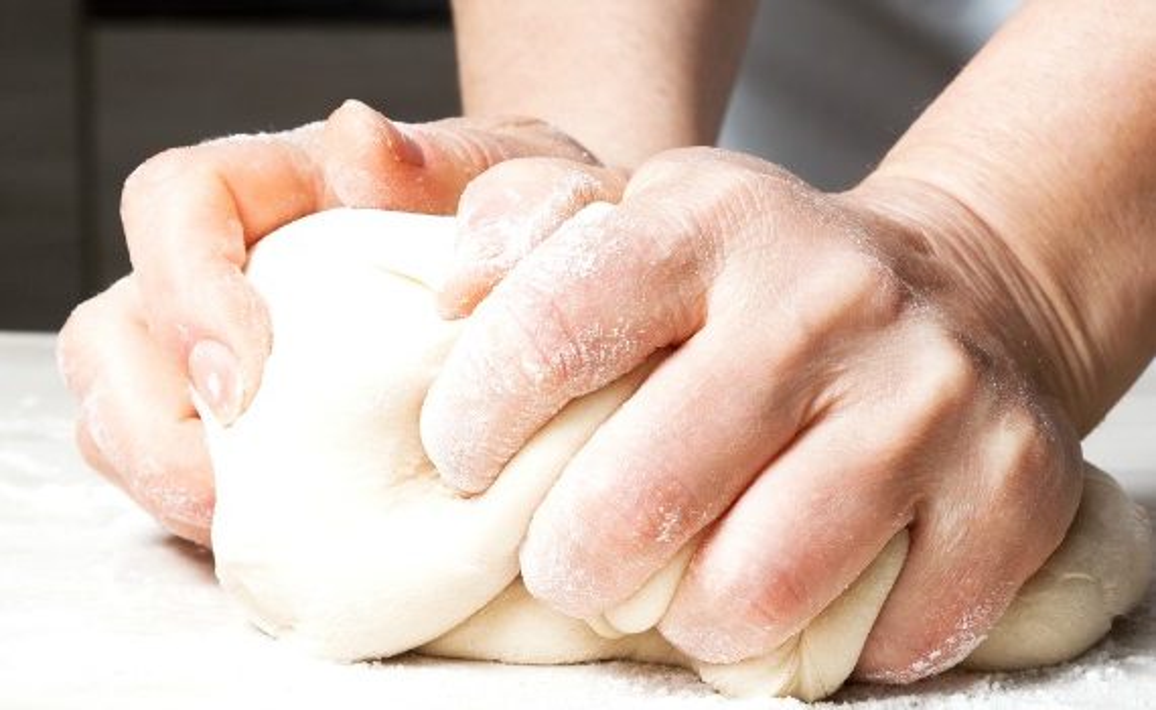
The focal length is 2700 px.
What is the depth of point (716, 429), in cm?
46.5
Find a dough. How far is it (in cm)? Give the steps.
Location: (455, 558)
Endpoints: (203, 412), (1096, 640)
Size in pixels = √((1096 - 203)² + (640 - 412)²) = 922 px
Actual size ≈ 17.0 cm
Distance = focal length × actual size / size in pixels = 2700 × 17.0 / 922 = 49.8 cm
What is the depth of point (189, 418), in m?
0.546
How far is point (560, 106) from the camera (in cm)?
69.6
